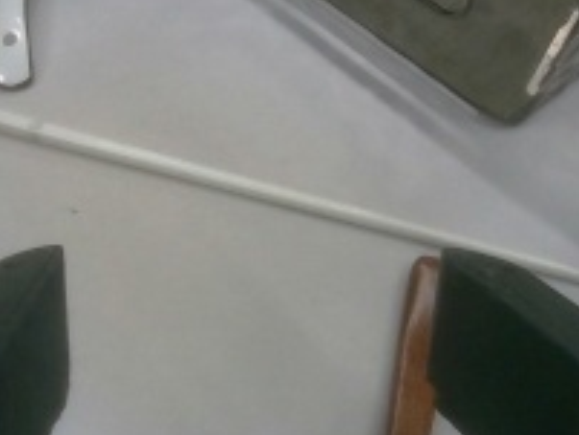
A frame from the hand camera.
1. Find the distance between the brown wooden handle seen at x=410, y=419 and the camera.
18.8 centimetres
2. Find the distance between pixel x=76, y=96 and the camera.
25.4 centimetres
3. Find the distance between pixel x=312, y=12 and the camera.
28.9 centimetres
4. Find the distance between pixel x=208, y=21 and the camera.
28.2 centimetres
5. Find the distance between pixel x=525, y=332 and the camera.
8.3 centimetres
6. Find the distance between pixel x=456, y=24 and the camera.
24.3 centimetres
